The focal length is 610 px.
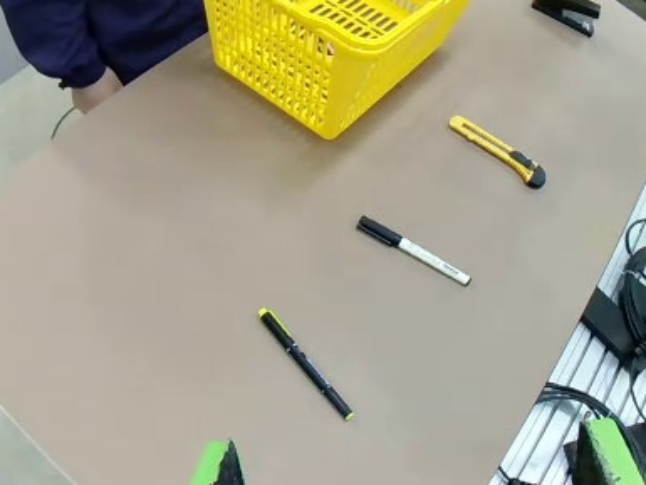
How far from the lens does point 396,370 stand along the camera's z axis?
22.92 inches

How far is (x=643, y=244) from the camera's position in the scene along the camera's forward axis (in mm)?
917

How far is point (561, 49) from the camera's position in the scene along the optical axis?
35.77 inches

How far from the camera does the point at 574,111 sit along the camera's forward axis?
83.2cm

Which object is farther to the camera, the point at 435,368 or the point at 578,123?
the point at 578,123

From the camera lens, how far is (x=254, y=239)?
2.070 feet

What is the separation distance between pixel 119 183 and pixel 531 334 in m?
0.476

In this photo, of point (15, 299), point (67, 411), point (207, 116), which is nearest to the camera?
point (67, 411)

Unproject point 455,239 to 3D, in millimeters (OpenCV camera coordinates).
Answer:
(149, -4, 673)

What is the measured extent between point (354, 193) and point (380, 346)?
183 mm

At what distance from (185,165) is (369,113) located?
0.241 m

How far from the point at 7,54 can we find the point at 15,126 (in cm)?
39.4

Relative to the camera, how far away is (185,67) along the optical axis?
739 mm

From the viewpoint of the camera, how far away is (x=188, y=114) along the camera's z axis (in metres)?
0.702

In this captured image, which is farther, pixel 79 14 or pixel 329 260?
pixel 79 14

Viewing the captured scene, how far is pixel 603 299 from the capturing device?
83.0 cm

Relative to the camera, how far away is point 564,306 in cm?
65.2

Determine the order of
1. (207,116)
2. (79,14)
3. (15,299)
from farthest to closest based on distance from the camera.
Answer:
(79,14), (207,116), (15,299)

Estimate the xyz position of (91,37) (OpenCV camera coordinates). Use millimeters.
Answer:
(-344, -301, 819)

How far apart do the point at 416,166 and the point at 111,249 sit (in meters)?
0.363

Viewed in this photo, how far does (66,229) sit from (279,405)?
11.30 inches

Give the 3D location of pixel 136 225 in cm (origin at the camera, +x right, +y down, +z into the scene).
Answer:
(-19.5, -1.8, 61.6)

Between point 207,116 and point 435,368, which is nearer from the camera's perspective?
point 435,368
